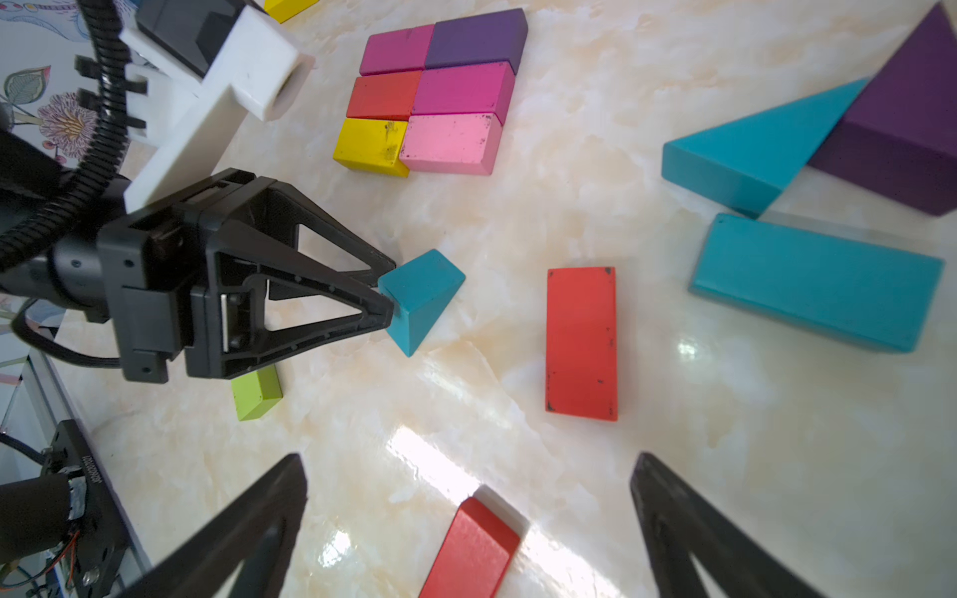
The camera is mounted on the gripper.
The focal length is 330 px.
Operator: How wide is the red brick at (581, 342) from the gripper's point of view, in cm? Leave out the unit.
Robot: 3
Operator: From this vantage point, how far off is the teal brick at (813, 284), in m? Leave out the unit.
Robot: 0.12
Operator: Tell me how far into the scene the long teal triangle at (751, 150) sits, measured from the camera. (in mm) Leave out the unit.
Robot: 118
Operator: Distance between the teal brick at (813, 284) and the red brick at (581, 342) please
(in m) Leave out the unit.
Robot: 0.08
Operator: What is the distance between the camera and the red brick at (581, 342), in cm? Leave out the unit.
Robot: 15
